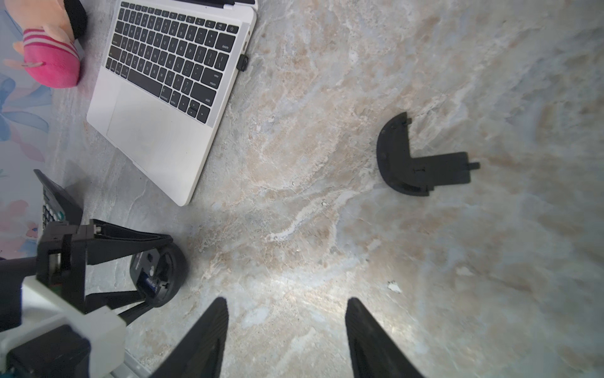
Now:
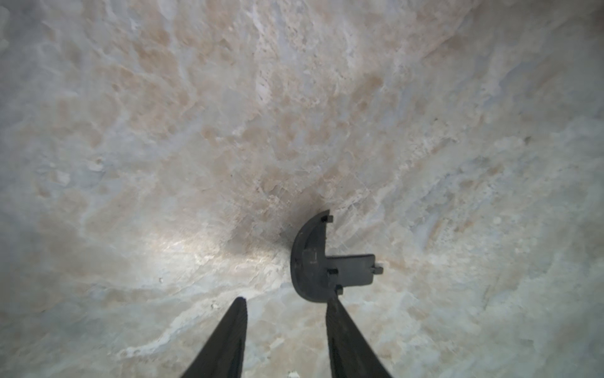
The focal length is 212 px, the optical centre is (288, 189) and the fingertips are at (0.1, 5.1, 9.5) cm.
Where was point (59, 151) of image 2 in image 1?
[258, 116]
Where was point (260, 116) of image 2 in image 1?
[352, 70]
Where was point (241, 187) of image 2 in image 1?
[341, 114]
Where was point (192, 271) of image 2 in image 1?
[311, 176]
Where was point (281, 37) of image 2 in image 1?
[362, 26]
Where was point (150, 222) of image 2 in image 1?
[291, 146]
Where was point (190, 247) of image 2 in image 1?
[310, 159]
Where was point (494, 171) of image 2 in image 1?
out of view
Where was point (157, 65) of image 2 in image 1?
[301, 65]
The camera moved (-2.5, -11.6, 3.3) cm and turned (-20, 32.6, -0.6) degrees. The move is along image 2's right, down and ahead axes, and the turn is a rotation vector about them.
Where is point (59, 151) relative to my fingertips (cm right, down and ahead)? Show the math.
In image 1: (258, 116)
Lens distortion: small
With the camera's turn undone = (258, 116) rotated by (20, -32.6, 0.6) degrees = (73, -37)
Disparity in y = -37 − 151 = -188 px
Pixels from centre = -37 − 189 = -226 px
Depth = (focal length × move down − pixels from centre × move ahead) ÷ disparity = (212 × (-11.6) − (-226) × 3.3) ÷ (-188) = (-2459.2 − (-745.8)) ÷ (-188) = -1713.4 ÷ (-188) = 9.1 cm
Right of the camera = (x − centre x) × depth ÷ focal length = (59 − 288) × 9.1 ÷ 212 = -9.8 cm
Down from the camera = (y − centre y) × depth ÷ focal length = (151 − 189) × 9.1 ÷ 212 = -1.6 cm
Offset = (right, down, depth) − fingertips = (-9.8, -1.6, 9.1) − (0.1, 5.1, 9.5) = (-9.9, -6.7, -0.4) cm
Would closing now pinch that exact spot? no
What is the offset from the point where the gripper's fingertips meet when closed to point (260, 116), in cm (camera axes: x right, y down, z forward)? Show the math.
In image 1: (352, 70)
Lens distortion: small, but non-square pixels can throw off triangulation
Depth ≈ 10.4 cm
Right of the camera ≈ -1.4 cm
Down from the camera ≈ -3.3 cm
Offset = (right, down, depth) − fingertips = (-1.4, -3.3, 10.4) − (0.1, 5.1, 9.5) = (-1.5, -8.4, 0.9) cm
Would closing now pinch that exact spot? no
